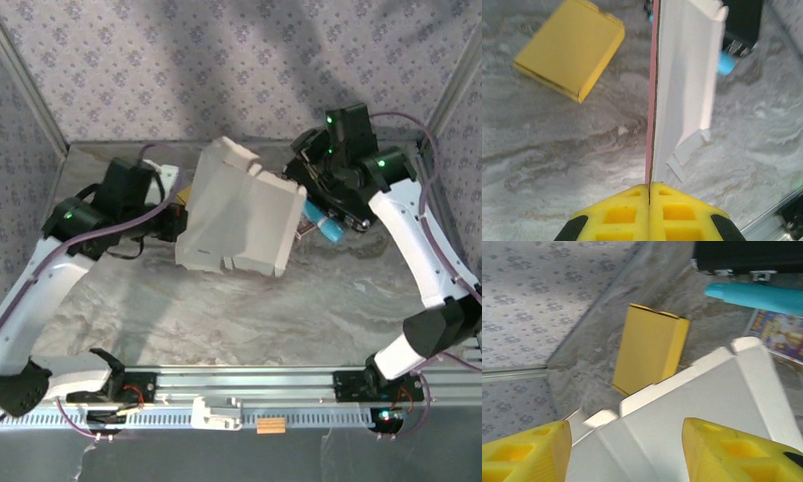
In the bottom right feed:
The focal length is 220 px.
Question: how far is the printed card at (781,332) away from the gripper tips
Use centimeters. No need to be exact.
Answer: 31 centimeters

